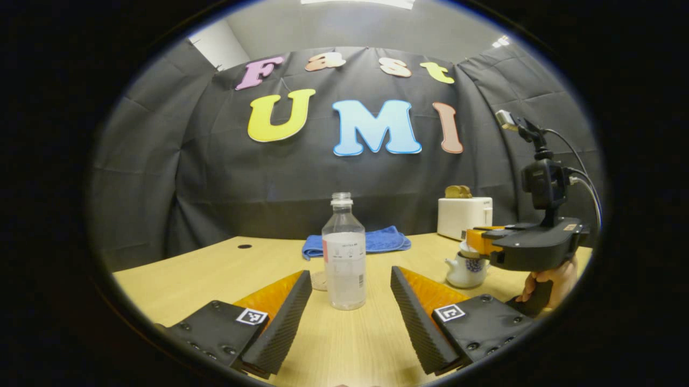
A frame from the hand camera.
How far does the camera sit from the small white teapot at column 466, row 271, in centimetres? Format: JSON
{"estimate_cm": 21.4}
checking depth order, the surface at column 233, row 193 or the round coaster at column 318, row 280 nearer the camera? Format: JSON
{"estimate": "round coaster at column 318, row 280"}
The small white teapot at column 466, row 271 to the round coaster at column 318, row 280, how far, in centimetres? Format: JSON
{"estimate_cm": 28.8}
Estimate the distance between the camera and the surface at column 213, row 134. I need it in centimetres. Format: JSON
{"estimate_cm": 64.4}
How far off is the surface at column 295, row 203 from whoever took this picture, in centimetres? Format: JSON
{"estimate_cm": 65.1}
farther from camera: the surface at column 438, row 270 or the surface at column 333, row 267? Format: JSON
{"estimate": "surface at column 438, row 270"}
